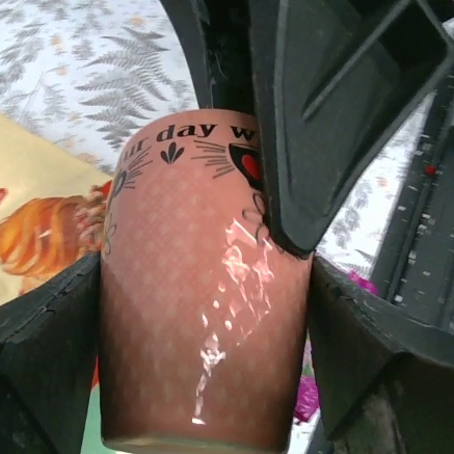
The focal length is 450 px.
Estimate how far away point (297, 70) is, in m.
0.12
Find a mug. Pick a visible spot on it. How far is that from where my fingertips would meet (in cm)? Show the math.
Where the fingertips would meet: at (204, 265), depth ≈ 14.9 cm
Mug: at (204, 287), depth ≈ 10.3 cm
Ahead = object depth - fingertip depth = 10.3 - 14.9 = -4.6 cm
Right of the fingertips ≈ 0.1 cm
Down from the fingertips ≈ -0.1 cm
Straight-line distance = sqrt(ahead^2 + right^2 + down^2) = sqrt((-4.6)^2 + 0.1^2 + (-0.1)^2) = 4.6 cm
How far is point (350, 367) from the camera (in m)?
0.10
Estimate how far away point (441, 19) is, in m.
0.14
